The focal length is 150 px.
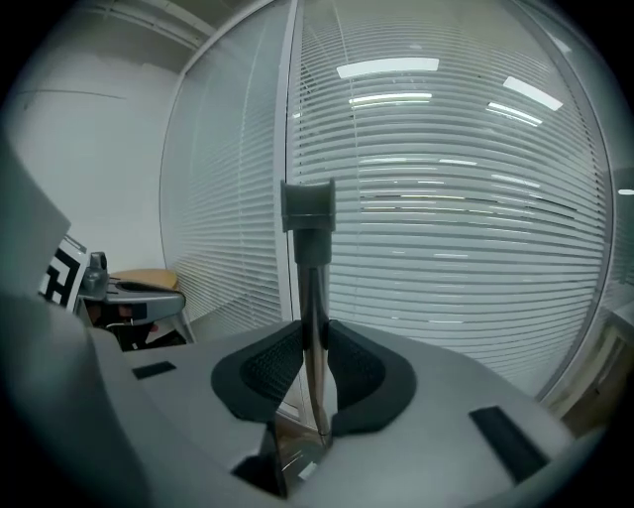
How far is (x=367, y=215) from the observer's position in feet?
0.829

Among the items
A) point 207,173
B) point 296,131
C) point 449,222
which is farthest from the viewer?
point 207,173

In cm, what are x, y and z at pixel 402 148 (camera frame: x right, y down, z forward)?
(14.8, -18.1, 21.0)

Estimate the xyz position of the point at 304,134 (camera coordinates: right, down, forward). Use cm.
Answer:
(-2.9, -25.2, 27.3)

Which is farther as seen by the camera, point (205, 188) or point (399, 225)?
point (205, 188)

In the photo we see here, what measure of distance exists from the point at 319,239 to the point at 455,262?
0.261 meters

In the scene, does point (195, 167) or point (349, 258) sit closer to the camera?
point (349, 258)

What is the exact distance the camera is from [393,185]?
229 mm

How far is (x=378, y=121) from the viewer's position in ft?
0.698

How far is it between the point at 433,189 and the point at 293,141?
0.293m

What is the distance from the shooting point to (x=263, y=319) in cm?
40.8

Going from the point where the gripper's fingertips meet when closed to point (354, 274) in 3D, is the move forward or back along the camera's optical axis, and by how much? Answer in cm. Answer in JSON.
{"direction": "forward", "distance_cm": 16.9}

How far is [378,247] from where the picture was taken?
253mm

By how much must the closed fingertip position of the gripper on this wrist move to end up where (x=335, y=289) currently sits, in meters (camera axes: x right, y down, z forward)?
(0.042, 0.022, 0.188)

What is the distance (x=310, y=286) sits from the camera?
93 mm

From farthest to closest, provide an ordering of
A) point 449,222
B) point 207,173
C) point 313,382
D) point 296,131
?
point 207,173, point 296,131, point 449,222, point 313,382

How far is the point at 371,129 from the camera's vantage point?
223mm

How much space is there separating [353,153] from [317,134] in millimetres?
91

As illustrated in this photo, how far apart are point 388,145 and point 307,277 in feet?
0.901

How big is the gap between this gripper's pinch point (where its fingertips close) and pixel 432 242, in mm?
234

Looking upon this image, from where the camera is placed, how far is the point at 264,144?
1.019 feet

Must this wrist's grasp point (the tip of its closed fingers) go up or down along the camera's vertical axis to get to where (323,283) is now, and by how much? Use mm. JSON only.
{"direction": "up", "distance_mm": 33}

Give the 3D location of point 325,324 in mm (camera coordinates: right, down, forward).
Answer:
(5, 51, 99)

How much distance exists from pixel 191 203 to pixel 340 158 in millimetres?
576

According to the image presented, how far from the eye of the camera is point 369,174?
24.3 cm

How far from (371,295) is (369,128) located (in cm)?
31.5
